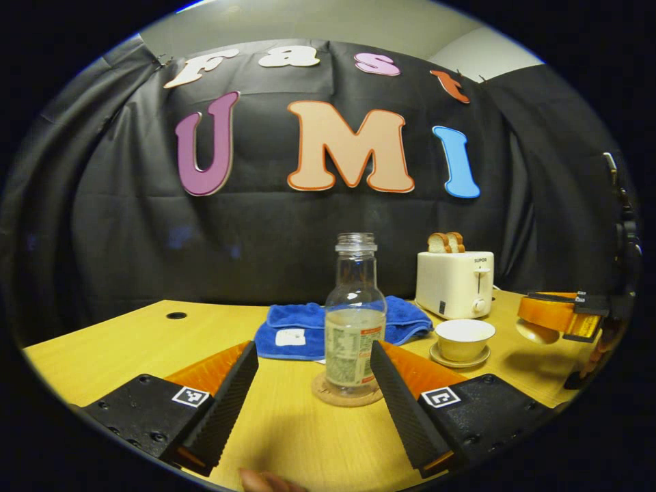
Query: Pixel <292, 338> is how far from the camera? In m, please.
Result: 0.341 m
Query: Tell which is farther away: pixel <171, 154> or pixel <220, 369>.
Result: pixel <171, 154>
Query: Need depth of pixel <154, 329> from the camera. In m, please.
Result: 0.312 m
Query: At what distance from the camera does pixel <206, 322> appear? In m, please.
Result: 0.404 m
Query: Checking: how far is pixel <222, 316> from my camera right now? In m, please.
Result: 0.448 m
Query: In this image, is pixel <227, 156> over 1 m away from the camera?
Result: no
